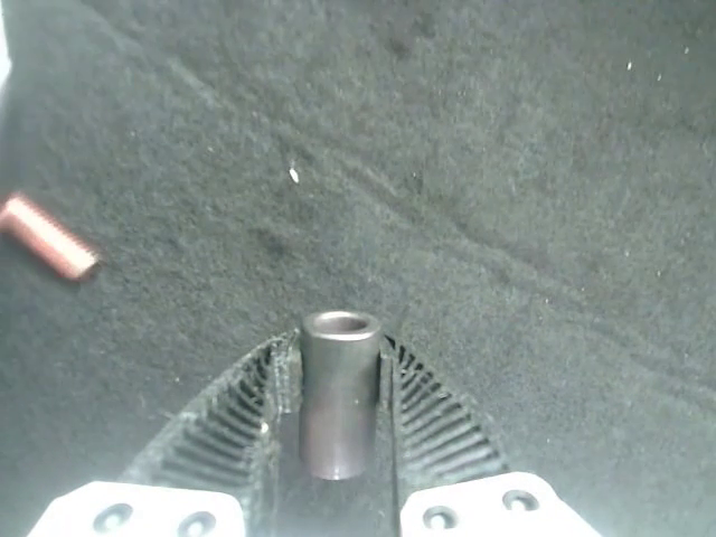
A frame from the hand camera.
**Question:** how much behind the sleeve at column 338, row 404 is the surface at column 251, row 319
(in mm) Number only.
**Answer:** 32

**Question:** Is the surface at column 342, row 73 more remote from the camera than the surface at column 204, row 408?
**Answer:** Yes.

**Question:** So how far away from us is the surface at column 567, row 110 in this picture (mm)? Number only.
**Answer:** 164

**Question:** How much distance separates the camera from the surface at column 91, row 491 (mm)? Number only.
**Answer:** 73

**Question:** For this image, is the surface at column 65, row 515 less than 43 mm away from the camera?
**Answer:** No.

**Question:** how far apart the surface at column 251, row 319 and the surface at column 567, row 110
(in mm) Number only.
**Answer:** 120

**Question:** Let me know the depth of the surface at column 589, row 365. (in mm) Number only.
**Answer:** 161

